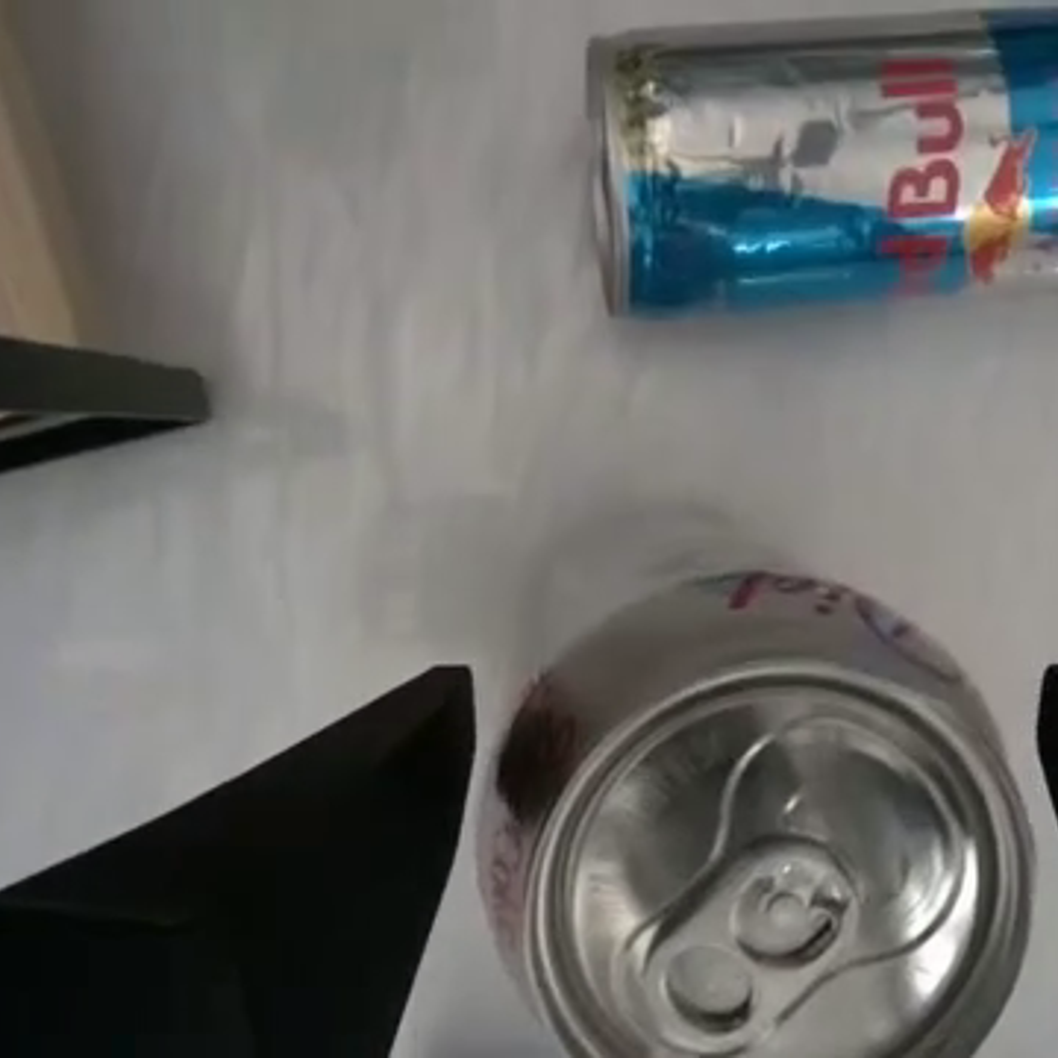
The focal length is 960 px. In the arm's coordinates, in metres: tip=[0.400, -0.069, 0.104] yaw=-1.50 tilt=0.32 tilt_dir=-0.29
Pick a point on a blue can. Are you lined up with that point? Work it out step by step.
Blue can: pixel (850, 160)
Where the gripper would land: (748, 705)
Offset right in the image ~ 0.029 m
Offset up in the image ~ 0.081 m
Image right, in the arm's axes = (cos(yaw), sin(yaw)) = (cos(-1.50), sin(-1.50)) = (0.071, -0.997)
Image up, in the arm's axes = (-sin(yaw), cos(yaw)) = (0.997, 0.071)
Move = offset right * image right + offset up * image up = 0.029 * (0.071, -0.997) + 0.081 * (0.997, 0.071) = (0.083, -0.023) m
Target = tip + move = (0.400, -0.069) + (0.083, -0.023) = (0.483, -0.092) m
Distance to move = sqrt(0.083**2 + (-0.023)**2) = 0.086 m
Lined up (within 0.02 m)? 0.086 >= 0.02, so no
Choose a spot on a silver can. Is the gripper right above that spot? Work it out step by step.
Silver can: pixel (759, 836)
Where the gripper would land: (748, 705)
Offset right in the image ~ -0.002 m
Offset up in the image ~ -0.011 m
Image right, in the arm's axes = (cos(yaw), sin(yaw)) = (cos(-1.50), sin(-1.50)) = (0.071, -0.997)
Image up, in the arm's axes = (-sin(yaw), cos(yaw)) = (0.997, 0.071)
Move = offset right * image right + offset up * image up = -0.002 * (0.071, -0.997) + (-0.011) * (0.997, 0.071) = (-0.011, 0.001) m
Target = tip + move = (0.400, -0.069) + (-0.011, 0.001) = (0.389, -0.068) m
Distance to move = sqrt((-0.011)**2 + 0.001**2) = 0.011 m
Lined up (within 0.02 m)? 0.011 < 0.02, so yes
